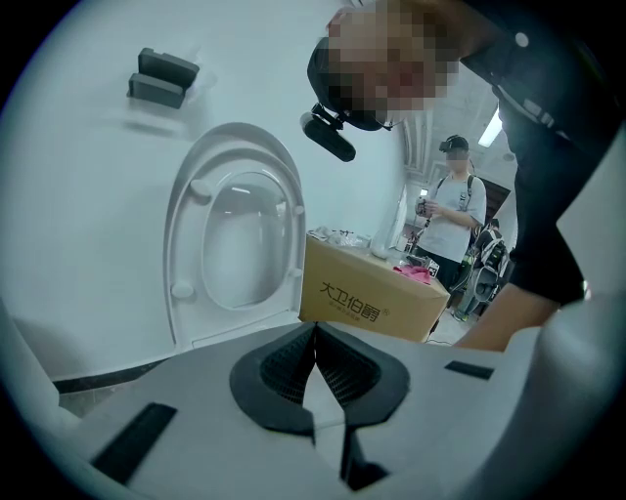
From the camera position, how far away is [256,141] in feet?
1.159

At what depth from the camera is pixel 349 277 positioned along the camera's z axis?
78.7 centimetres

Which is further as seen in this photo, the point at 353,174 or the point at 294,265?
the point at 353,174

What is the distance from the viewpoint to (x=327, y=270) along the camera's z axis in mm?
861

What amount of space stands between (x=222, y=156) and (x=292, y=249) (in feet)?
1.019

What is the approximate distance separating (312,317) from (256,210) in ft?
2.600

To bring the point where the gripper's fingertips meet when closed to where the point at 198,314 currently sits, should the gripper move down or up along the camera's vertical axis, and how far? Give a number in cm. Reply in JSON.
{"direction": "down", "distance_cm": 9.3}

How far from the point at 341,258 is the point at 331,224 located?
36.3 cm

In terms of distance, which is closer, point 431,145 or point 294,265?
point 294,265

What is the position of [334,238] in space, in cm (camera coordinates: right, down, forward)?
(13.3, -7.5, 100.5)

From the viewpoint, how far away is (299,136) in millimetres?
606

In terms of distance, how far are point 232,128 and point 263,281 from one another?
0.427 meters

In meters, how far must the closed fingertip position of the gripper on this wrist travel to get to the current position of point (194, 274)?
0.285

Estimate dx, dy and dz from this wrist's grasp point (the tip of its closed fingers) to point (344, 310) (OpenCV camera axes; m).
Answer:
(0.164, 0.294, 0.691)

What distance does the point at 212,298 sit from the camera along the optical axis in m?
0.283

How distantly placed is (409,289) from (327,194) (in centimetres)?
73.8

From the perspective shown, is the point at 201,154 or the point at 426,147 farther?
the point at 426,147

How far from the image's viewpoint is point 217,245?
32.1cm

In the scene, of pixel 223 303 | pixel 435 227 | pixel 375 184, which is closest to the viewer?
pixel 223 303

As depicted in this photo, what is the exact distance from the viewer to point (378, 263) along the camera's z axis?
78.0cm

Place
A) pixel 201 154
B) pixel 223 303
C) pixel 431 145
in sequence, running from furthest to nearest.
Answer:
pixel 431 145 → pixel 223 303 → pixel 201 154

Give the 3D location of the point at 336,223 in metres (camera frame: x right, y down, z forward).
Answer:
(0.176, -0.210, 1.146)

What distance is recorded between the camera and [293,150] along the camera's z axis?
24.48 inches

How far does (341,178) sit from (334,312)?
921 millimetres

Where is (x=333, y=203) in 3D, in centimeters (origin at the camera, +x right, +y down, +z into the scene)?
(13.2, -33.1, 102.5)

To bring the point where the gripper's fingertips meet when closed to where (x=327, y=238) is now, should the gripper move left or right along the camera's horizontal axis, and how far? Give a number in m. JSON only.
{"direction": "right", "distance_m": 0.080}

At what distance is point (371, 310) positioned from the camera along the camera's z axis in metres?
0.716
